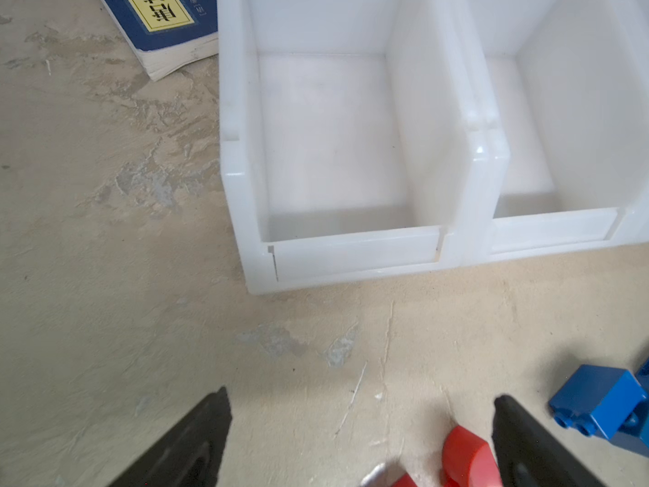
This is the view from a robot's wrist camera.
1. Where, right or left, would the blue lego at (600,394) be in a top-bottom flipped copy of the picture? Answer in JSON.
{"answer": "right"}
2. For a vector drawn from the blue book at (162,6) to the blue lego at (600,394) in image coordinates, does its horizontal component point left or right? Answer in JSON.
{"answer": "right"}
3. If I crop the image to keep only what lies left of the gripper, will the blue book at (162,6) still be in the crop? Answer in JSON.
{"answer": "yes"}
